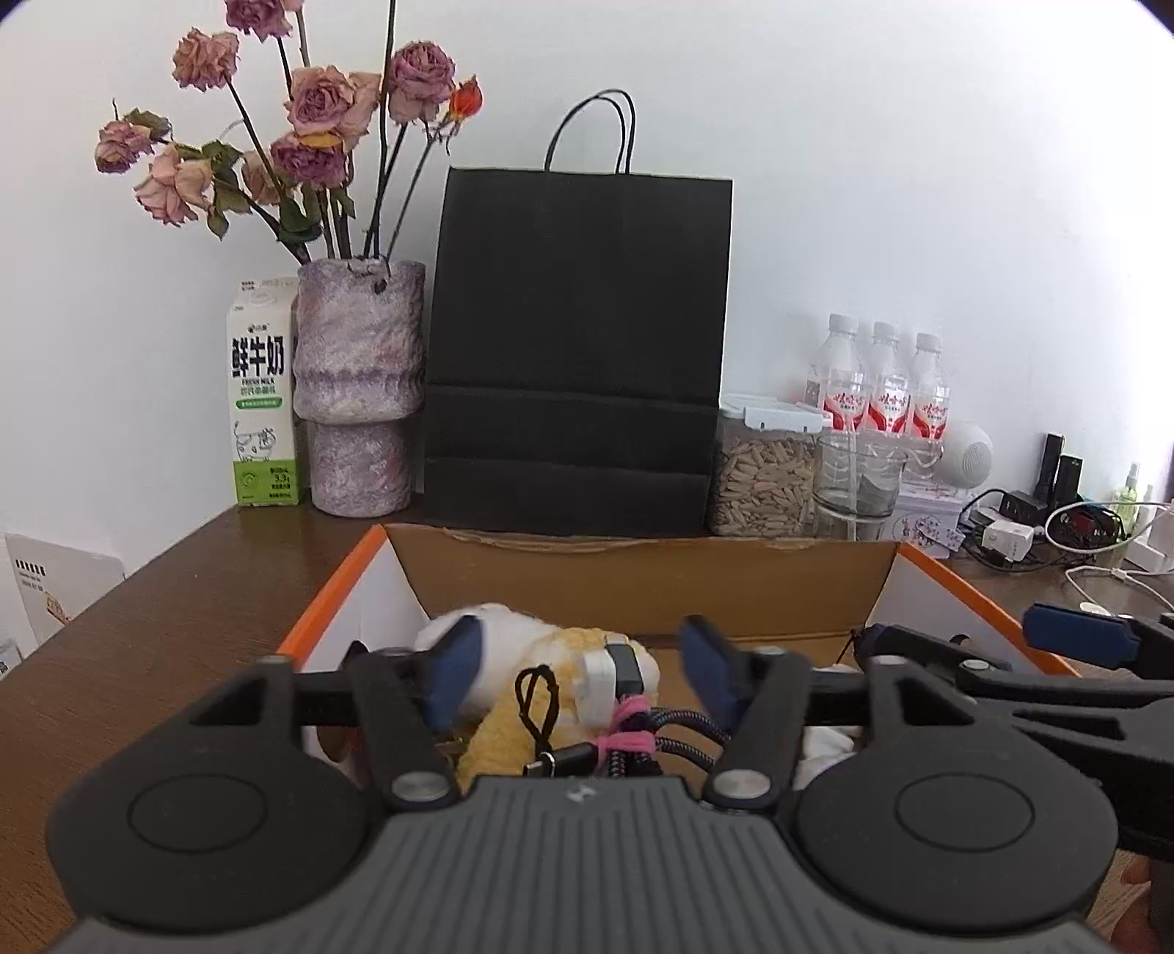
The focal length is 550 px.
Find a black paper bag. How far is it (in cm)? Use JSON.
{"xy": [580, 352], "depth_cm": 45.8}
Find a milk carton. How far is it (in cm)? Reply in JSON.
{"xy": [261, 396], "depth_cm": 47.7}
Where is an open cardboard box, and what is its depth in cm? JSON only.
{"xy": [646, 580], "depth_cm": 31.6}
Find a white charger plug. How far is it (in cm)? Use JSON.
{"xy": [600, 687], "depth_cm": 17.3}
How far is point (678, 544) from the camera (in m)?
0.310
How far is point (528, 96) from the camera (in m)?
0.481
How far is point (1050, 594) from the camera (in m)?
0.393
